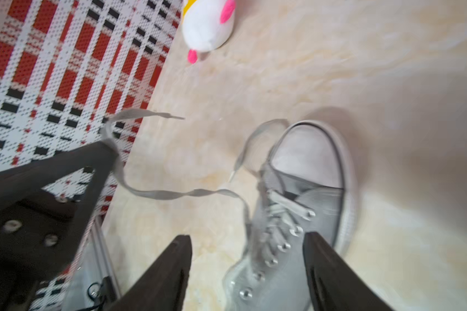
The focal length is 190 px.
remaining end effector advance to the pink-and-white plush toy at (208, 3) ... 0.302 meters
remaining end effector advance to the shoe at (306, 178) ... 0.073 meters
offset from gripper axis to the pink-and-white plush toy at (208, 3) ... left by 0.062 meters, then up by 0.141 meters
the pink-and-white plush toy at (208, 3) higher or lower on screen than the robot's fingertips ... higher
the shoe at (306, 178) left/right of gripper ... right
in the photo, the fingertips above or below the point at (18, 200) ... below
